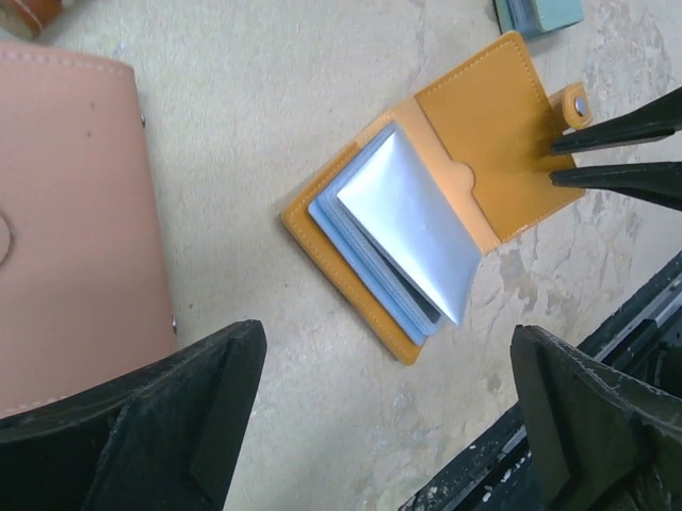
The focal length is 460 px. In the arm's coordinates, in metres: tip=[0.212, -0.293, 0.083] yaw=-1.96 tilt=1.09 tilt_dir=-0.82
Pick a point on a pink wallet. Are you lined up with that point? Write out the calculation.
Pink wallet: at (63, 303)
Going straight down, the gripper lands at: (289, 323)
Offset right in the picture: about -0.083 m
Offset up in the picture: about 0.008 m
Picture right, in the arm's axes = (cos(yaw), sin(yaw)) = (cos(-1.96), sin(-1.96)) = (-0.379, -0.925)
Picture up, in the arm's axes = (-sin(yaw), cos(yaw)) = (0.925, -0.379)
Move = offset right * picture right + offset up * picture up = -0.083 * (-0.379, -0.925) + 0.008 * (0.925, -0.379) = (0.039, 0.074) m
Goal = tip + move = (0.212, -0.293) + (0.039, 0.074) = (0.251, -0.219) m
Length of the move = sqrt(0.039^2 + 0.074^2) = 0.084 m
Lined up (within 0.02 m)? 0.084 >= 0.02, so no
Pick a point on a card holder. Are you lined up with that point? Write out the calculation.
Card holder: at (481, 121)
Going straight down, the gripper lands at: (289, 323)
Offset right in the picture: about 0.084 m
Offset up in the picture: about 0.103 m
Picture right, in the arm's axes = (cos(yaw), sin(yaw)) = (cos(-1.96), sin(-1.96)) = (-0.379, -0.925)
Picture up, in the arm's axes = (-sin(yaw), cos(yaw)) = (0.925, -0.379)
Move = offset right * picture right + offset up * picture up = 0.084 * (-0.379, -0.925) + 0.103 * (0.925, -0.379) = (0.063, -0.117) m
Goal = tip + move = (0.212, -0.293) + (0.063, -0.117) = (0.275, -0.410) m
Length of the move = sqrt(0.063^2 + (-0.117)^2) = 0.133 m
Lined up (within 0.02 m)? 0.133 >= 0.02, so no
